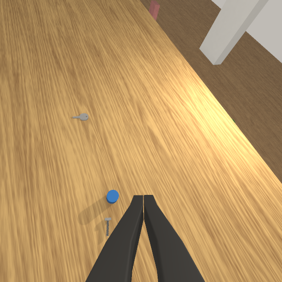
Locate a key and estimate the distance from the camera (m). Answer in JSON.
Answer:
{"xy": [82, 116], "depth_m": 0.449}

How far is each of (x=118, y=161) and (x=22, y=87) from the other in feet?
1.235

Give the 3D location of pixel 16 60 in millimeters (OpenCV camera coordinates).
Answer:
(-417, -269, 498)

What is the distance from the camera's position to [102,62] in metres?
0.593

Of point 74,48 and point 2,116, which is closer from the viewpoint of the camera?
point 2,116

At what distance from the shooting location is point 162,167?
43.3 centimetres

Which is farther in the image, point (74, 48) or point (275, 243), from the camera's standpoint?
point (74, 48)

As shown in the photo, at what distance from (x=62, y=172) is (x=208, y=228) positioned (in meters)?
0.397

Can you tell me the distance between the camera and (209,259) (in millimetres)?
350

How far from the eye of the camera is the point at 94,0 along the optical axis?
0.818 m

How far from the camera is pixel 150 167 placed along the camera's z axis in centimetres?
42.5

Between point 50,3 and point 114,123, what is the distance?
0.728m

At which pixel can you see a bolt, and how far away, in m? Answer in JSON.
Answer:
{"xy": [107, 230], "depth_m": 0.323}

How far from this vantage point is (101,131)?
0.445 metres

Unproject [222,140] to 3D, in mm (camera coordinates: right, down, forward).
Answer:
(295, -1, 539)

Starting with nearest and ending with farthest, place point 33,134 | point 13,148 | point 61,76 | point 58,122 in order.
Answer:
point 13,148 → point 33,134 → point 58,122 → point 61,76

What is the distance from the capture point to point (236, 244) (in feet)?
1.244

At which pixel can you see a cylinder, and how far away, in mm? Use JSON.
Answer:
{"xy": [112, 196], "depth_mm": 337}

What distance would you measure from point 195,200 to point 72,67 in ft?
1.980

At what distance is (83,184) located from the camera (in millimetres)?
364
